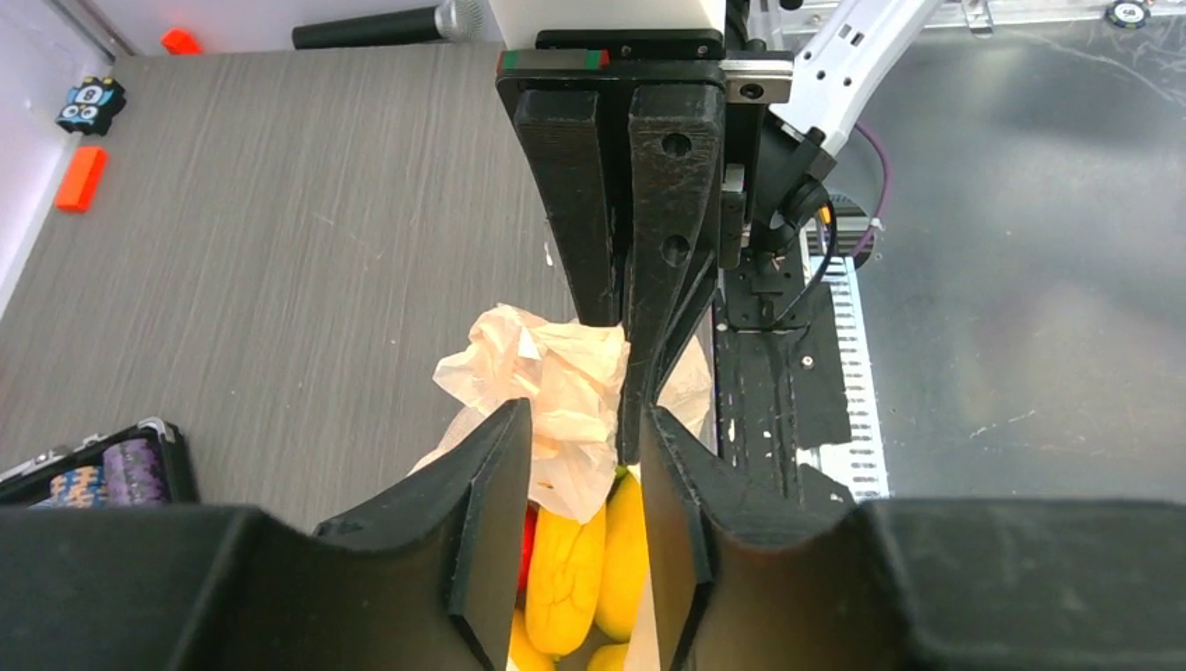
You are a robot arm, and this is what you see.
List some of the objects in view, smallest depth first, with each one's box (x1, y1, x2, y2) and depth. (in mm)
yellow fruit: [526, 506, 606, 656], 393 mm
black tray: [0, 418, 200, 506], 490 mm
orange block: [55, 145, 108, 212], 642 mm
small black toy: [56, 77, 126, 136], 678 mm
black microphone: [292, 0, 484, 50], 704 mm
orange block: [161, 28, 203, 55], 733 mm

